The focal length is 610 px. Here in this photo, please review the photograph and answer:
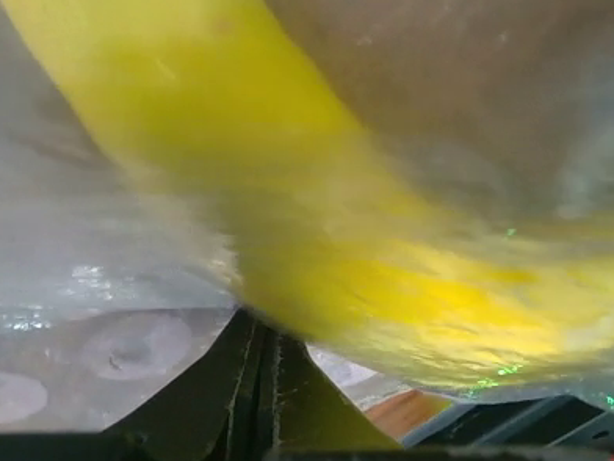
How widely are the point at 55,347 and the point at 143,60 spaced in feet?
0.312

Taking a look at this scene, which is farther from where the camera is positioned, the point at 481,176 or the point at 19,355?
the point at 19,355

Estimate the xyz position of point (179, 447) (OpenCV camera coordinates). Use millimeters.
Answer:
(-14, 24, 67)

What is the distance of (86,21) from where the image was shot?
93 mm

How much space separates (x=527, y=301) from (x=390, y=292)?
36 mm

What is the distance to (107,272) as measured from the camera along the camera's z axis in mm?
143

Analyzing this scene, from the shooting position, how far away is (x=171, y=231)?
0.132 metres

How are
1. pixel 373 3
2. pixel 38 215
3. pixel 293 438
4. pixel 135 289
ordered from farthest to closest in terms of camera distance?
pixel 135 289
pixel 38 215
pixel 373 3
pixel 293 438

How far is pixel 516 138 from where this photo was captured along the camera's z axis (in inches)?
4.94

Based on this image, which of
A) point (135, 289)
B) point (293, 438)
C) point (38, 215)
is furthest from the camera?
point (135, 289)

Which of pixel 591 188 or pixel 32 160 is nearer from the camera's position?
pixel 32 160

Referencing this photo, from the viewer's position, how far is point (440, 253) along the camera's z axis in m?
0.135

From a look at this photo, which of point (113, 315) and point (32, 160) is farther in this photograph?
point (113, 315)

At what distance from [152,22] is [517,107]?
7.1 cm

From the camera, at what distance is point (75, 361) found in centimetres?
16.4

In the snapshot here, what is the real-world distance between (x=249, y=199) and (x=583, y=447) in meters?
0.188

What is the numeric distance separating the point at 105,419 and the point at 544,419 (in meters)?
0.158

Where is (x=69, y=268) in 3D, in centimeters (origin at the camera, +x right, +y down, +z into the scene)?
(-5.5, 0.9, 14.0)

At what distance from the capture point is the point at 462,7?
0.341ft

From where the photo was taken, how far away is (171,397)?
0.089 m

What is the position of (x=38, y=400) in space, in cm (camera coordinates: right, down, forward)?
(-7.5, 4.7, 16.9)

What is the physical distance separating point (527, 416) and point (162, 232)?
160mm

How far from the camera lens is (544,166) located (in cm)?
13.1
